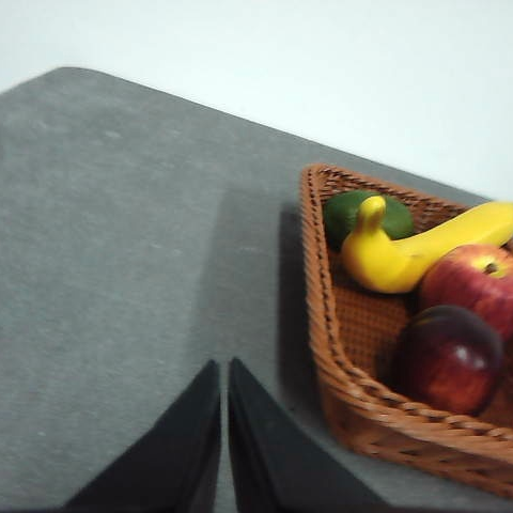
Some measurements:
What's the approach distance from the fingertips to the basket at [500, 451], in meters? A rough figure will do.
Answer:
0.07 meters from the fingertips.
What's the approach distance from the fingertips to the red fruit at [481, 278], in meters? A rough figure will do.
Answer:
0.19 meters from the fingertips.
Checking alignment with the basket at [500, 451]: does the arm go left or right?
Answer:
Should be right.
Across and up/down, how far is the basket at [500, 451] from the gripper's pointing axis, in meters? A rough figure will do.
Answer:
To center the basket at [500, 451] on the tool axis, the gripper moves 0.12 meters to the right and 0.09 meters down.
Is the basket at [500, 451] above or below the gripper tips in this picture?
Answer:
The basket at [500, 451] appears below the gripper tips in the picture.
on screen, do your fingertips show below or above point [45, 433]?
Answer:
In the picture, the fingertips are above point [45, 433].
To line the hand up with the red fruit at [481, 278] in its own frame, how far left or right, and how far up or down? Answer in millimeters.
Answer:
Move 170 millimeters to the right and 56 millimeters down.
